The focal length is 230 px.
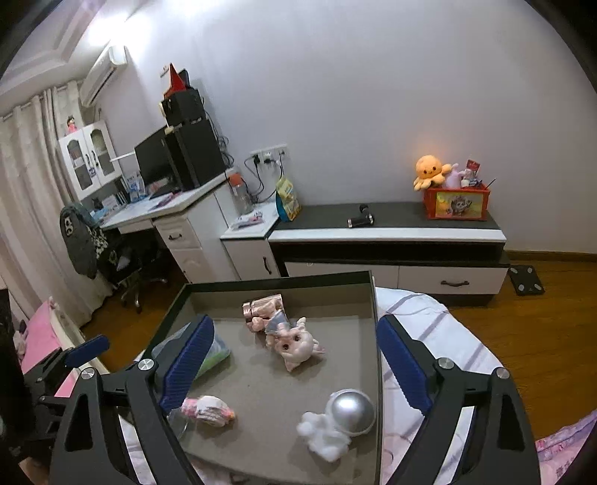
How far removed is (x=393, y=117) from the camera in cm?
91.6

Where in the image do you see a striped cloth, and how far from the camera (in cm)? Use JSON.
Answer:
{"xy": [429, 317], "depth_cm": 24.4}

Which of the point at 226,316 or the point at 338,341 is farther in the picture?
the point at 226,316

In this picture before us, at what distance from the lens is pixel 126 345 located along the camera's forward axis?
1.295 metres

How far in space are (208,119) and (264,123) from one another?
0.352 metres

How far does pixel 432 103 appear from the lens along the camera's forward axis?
78.8 centimetres

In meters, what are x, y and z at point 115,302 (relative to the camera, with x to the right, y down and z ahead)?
(-1.845, 0.478, 1.815)

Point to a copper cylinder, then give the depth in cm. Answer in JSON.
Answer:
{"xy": [262, 308], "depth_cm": 26.7}

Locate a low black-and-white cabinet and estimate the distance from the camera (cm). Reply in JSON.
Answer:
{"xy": [391, 235], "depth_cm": 92.6}

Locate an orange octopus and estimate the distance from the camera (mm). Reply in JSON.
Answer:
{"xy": [429, 169], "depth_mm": 858}

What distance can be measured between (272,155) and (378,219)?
27.63 inches

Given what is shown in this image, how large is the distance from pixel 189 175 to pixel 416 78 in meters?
1.295

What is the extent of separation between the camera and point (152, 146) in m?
1.283

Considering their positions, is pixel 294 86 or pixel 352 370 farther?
pixel 294 86

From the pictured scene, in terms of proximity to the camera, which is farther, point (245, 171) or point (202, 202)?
point (245, 171)

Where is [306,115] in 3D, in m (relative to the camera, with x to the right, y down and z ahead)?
(0.065, -0.744, 1.062)

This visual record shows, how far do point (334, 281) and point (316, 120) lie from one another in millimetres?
1079

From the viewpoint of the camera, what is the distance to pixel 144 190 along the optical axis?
5.741 feet

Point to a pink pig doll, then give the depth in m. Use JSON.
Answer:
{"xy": [292, 343], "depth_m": 0.231}

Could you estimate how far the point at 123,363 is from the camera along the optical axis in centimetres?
115.0

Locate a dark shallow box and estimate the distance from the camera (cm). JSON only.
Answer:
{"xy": [370, 335], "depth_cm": 25.2}

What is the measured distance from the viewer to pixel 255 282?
12.18 inches

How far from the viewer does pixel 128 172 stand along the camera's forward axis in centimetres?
178.4
